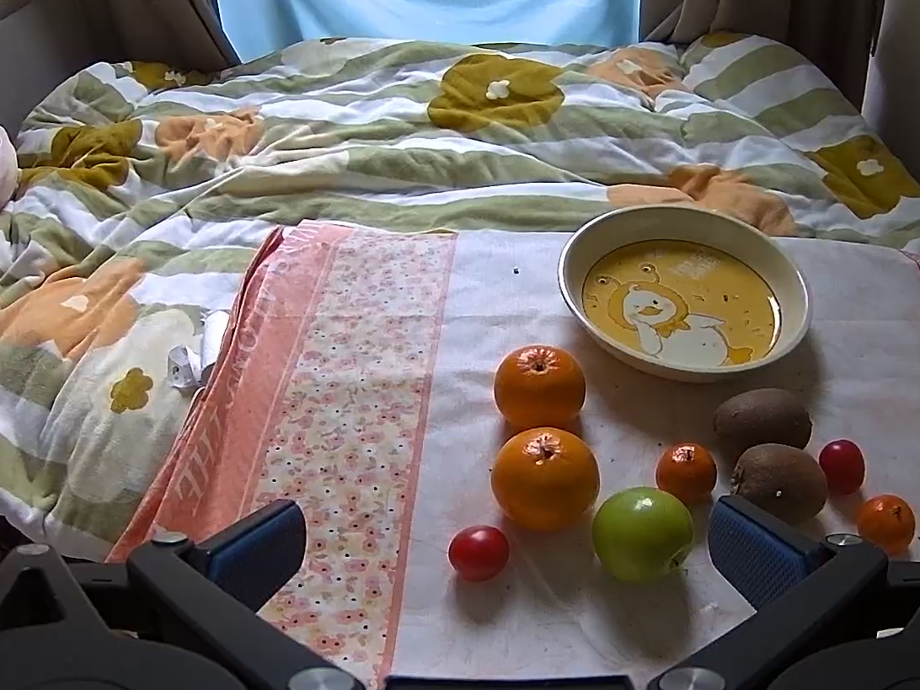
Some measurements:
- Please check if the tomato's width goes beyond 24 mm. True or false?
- True.
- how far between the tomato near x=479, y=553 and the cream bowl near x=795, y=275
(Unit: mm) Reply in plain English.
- The straight-line distance between the tomato and the cream bowl is 334 mm.
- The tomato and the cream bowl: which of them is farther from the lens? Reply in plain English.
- Of the tomato and the cream bowl, the one sitting further away is the cream bowl.
